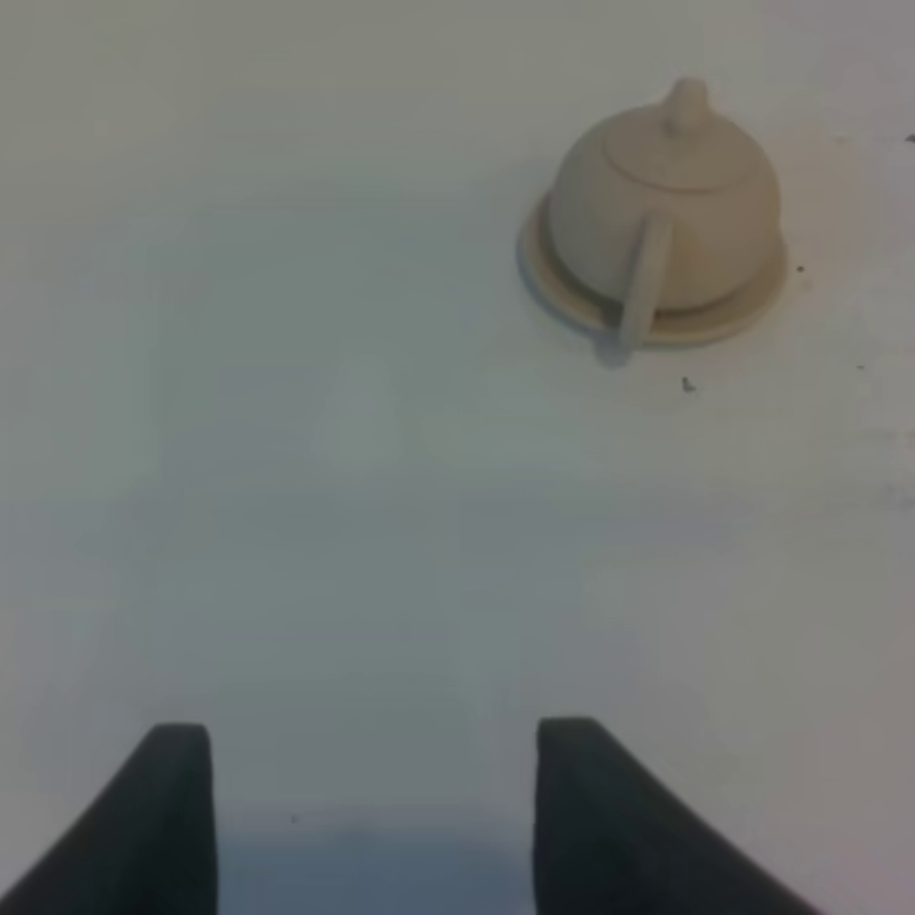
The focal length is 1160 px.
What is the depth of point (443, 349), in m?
0.466
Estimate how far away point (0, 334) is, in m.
0.479
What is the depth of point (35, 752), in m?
0.372
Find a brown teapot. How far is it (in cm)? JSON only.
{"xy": [666, 191], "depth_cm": 43.1}
